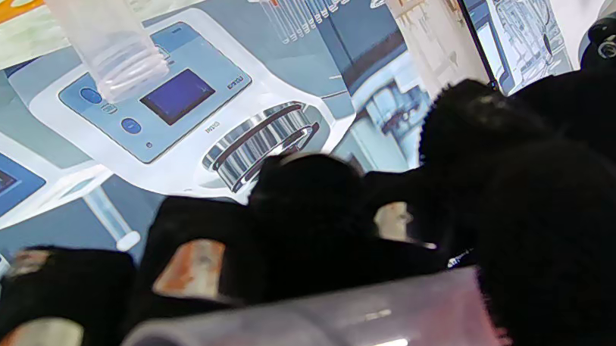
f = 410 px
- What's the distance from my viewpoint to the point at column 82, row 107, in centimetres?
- approx. 56.9cm
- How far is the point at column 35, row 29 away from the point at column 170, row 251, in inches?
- approx. 15.7in
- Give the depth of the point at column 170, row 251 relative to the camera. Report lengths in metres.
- approx. 0.082m
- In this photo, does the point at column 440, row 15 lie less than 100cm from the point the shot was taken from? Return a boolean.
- false
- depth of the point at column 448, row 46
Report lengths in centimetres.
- approx. 268.2cm
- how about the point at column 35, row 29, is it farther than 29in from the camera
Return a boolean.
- false
